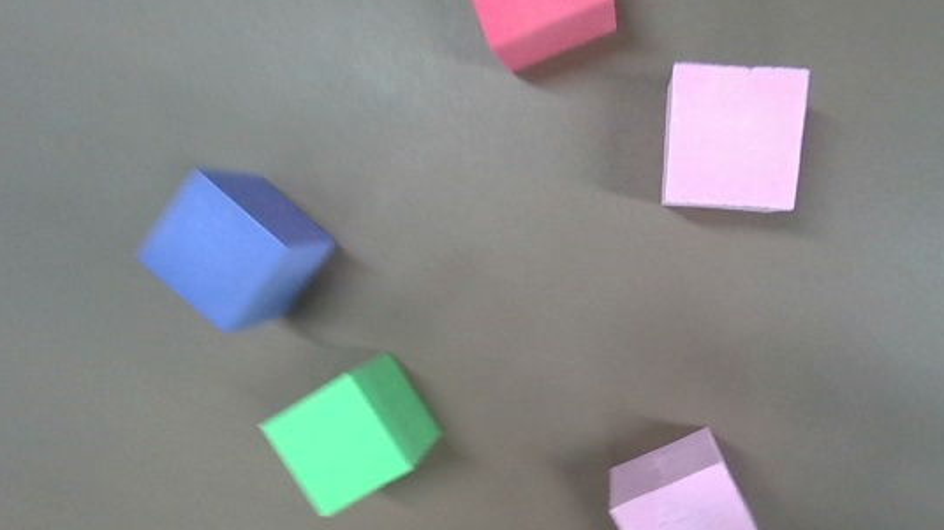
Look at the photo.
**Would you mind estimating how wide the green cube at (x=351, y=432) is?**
I'd put it at 84 mm.

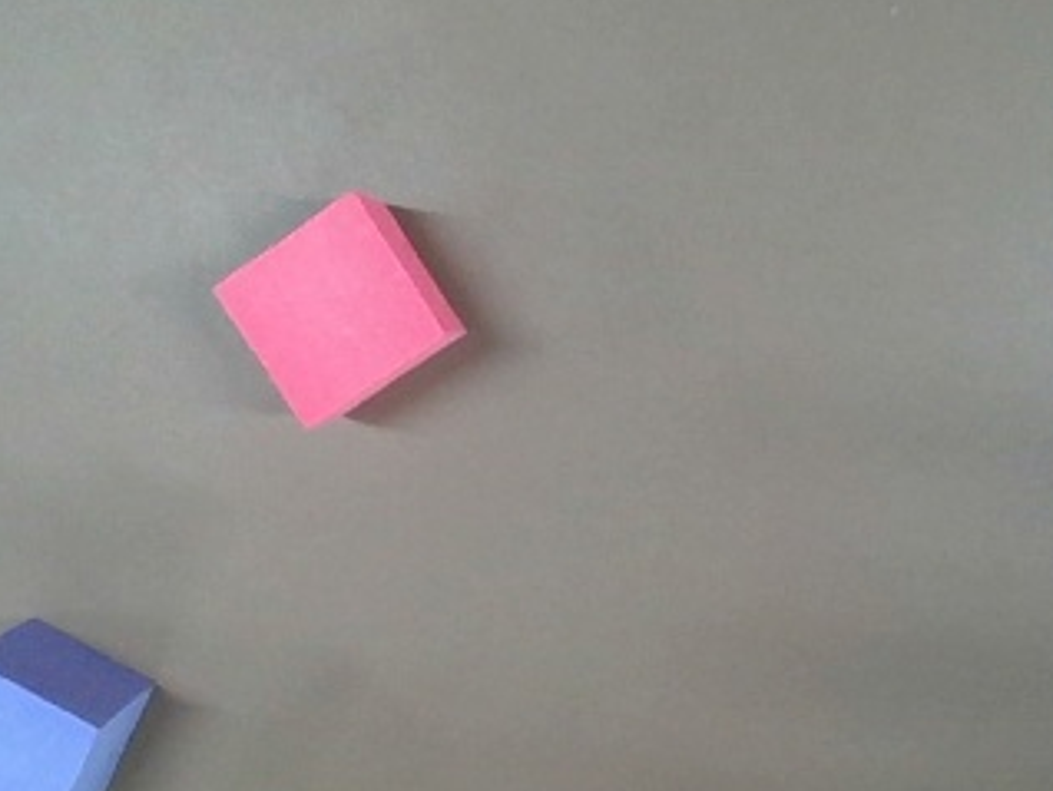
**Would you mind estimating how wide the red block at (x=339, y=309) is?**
I'd put it at 66 mm.

